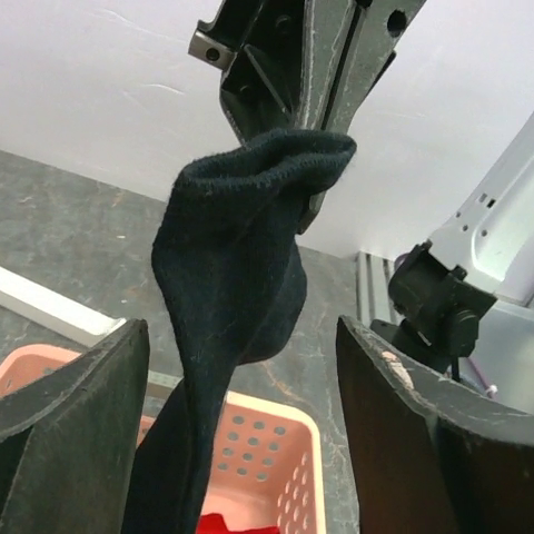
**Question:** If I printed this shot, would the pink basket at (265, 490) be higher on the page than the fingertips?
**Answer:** No.

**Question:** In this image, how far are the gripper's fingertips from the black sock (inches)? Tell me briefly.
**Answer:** Close to 1.4 in.

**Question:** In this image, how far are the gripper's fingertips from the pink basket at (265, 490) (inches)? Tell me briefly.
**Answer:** Close to 9.9 in.

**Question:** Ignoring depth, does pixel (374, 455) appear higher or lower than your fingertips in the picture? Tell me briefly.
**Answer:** In the picture, pixel (374, 455) appears lower than the fingertips.

